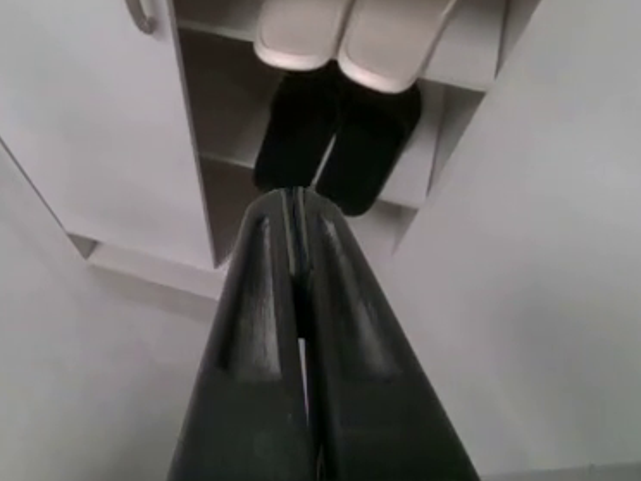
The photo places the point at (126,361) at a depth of 93.8 centimetres.
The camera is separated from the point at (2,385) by 90.6 centimetres.
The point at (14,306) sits 96.5 centimetres from the camera.
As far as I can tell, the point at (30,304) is 96.8 centimetres from the camera.
